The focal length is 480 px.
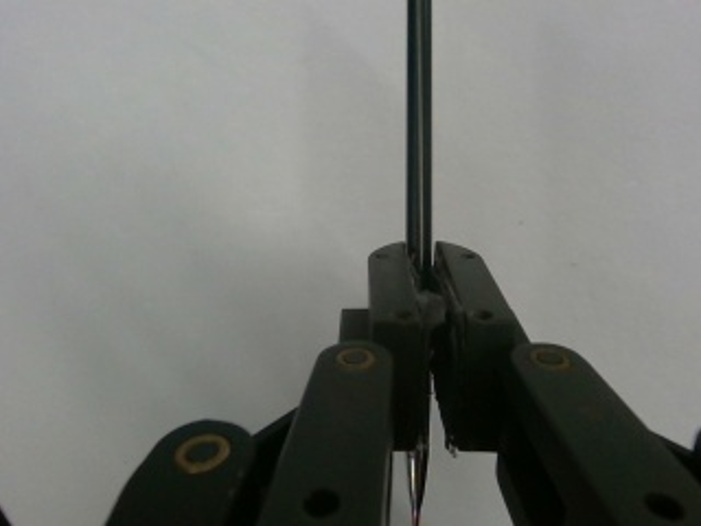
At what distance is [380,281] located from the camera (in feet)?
0.315

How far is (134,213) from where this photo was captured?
0.186 meters

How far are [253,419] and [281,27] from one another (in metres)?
0.148

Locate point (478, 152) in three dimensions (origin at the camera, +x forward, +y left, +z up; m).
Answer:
(0.170, -0.047, 0.040)

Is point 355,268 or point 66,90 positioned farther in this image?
point 66,90

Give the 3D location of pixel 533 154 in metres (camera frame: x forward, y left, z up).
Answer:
(0.167, -0.066, 0.039)

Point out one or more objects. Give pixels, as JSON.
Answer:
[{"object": "stick", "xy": [417, 121]}]

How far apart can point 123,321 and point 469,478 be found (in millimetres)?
138

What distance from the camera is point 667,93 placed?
0.534 feet

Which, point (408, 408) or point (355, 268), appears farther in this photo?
point (355, 268)

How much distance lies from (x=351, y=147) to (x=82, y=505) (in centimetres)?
16.4

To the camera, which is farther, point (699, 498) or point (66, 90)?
point (66, 90)

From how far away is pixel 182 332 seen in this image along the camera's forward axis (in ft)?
0.587

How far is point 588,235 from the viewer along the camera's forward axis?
0.162 meters

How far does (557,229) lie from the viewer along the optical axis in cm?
16.4

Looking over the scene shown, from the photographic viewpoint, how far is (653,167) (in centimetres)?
16.1

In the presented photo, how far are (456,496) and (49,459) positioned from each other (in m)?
0.149

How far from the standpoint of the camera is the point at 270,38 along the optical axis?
0.606 feet
